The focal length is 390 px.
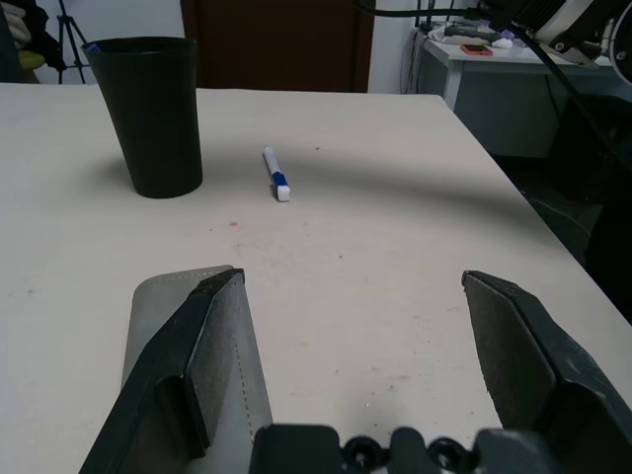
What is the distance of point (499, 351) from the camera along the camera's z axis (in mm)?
95

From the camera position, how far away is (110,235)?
11.18 inches

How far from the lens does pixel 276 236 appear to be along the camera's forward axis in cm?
28.6

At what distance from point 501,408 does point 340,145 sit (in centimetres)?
37.8

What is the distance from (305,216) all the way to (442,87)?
4.597 feet

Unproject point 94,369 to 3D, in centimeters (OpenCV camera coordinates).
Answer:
(-10.9, 6.4, 18.8)

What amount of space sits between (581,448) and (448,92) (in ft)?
4.400

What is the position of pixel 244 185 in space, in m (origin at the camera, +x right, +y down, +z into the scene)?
(-0.065, -0.050, 0.353)

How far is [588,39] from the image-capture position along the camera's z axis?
23.8cm

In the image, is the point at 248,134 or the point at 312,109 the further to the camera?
the point at 312,109

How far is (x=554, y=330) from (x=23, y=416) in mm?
207

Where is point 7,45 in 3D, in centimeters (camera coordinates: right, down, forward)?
(-101.6, -64.1, 125.9)

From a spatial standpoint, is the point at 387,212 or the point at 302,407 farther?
the point at 387,212

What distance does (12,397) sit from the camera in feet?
0.574

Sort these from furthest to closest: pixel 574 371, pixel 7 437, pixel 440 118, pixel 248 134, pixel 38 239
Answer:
pixel 440 118 > pixel 248 134 > pixel 38 239 > pixel 7 437 > pixel 574 371

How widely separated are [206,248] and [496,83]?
2015mm

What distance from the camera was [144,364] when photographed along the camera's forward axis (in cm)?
7.6

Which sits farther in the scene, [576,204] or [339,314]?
[576,204]

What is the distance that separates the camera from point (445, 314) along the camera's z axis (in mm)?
221

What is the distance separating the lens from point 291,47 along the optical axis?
1829mm

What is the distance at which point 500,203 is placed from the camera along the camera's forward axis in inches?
12.95

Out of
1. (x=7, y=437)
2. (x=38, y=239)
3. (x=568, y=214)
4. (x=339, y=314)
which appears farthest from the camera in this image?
(x=568, y=214)

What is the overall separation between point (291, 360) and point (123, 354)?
0.086 meters
